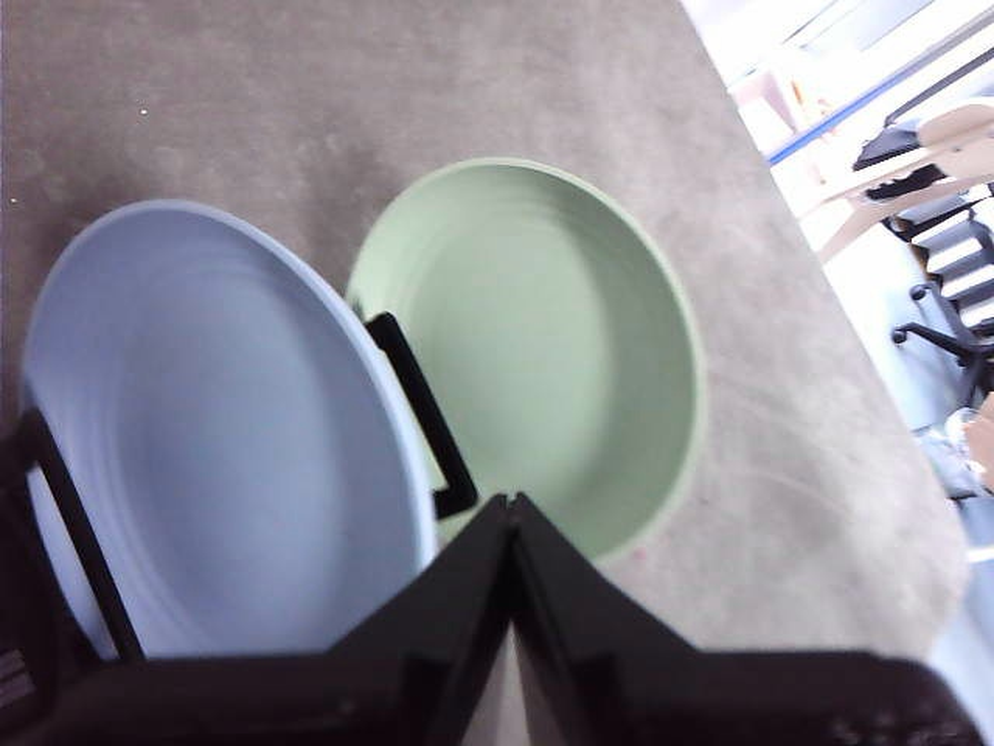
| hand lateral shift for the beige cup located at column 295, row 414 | not in the image |
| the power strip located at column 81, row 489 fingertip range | can't see any power strip |
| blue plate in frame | Y |
